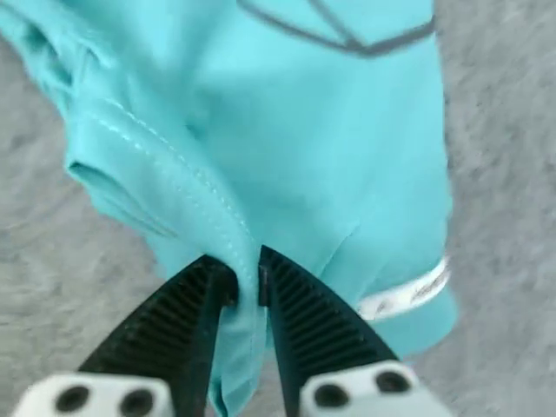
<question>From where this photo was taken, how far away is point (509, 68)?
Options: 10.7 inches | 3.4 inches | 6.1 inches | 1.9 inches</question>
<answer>6.1 inches</answer>
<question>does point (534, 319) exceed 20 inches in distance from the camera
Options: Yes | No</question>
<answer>No</answer>
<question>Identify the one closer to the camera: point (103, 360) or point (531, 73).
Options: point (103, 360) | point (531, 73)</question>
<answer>point (103, 360)</answer>
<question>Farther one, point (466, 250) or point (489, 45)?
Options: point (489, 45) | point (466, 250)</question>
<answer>point (466, 250)</answer>
